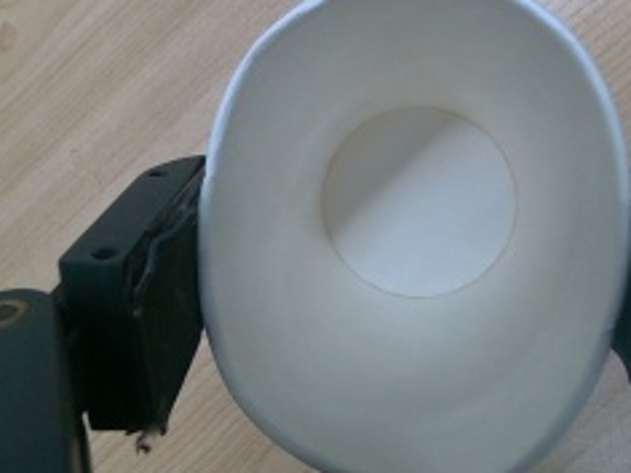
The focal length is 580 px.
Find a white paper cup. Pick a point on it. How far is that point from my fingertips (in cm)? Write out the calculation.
Where the fingertips would meet: at (410, 216), depth ≈ 11.2 cm
White paper cup: at (413, 284), depth ≈ 15.6 cm
Ahead = object depth − fingertip depth = 15.6 − 11.2 = 4.4 cm
Right of the fingertips ≈ 0.5 cm
Down from the fingertips ≈ 1.9 cm
Total distance = √(ahead² + right² + down²) = √(4.4² + 0.5² + 1.9²) = 4.8 cm
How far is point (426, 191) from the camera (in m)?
0.155
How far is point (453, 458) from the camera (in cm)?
8.6
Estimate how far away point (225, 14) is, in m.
0.177
